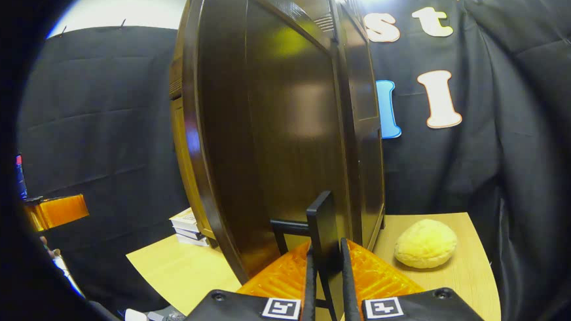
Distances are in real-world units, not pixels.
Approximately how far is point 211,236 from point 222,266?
13.0 cm

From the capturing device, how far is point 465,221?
53.2 centimetres

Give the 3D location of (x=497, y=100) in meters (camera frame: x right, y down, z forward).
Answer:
(0.890, -0.295, 0.517)

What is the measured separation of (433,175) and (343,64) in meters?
0.816

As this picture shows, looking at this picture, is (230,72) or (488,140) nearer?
(230,72)

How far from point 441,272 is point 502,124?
2.375ft

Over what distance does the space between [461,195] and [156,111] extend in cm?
185.5

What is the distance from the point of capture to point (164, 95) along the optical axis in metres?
1.221

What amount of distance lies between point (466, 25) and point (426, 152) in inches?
33.16

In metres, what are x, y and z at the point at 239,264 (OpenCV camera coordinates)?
(-0.028, 0.065, 0.104)

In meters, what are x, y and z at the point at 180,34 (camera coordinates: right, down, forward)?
(-0.424, -0.507, 0.572)

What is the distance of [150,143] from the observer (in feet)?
3.844

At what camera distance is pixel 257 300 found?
0.225 feet

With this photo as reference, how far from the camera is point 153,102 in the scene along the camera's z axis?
1.168m

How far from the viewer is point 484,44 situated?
1.654 ft

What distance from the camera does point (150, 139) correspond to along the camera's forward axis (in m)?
1.176

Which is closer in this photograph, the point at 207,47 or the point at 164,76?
the point at 207,47

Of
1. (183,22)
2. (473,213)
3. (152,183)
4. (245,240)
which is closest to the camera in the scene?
(245,240)

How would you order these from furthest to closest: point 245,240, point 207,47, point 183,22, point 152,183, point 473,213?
1. point 152,183
2. point 473,213
3. point 183,22
4. point 245,240
5. point 207,47

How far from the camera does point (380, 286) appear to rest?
75 millimetres

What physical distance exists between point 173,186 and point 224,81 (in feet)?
4.642

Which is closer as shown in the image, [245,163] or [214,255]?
[245,163]

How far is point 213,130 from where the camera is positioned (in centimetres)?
9.6
